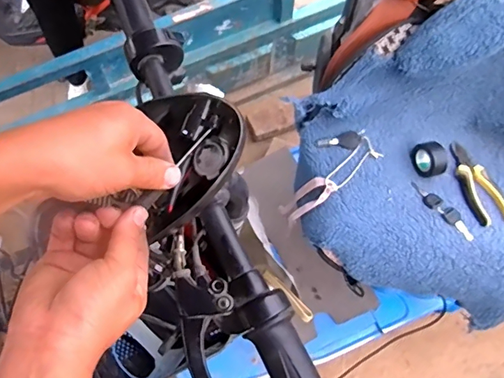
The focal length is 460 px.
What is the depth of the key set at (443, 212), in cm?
74.3
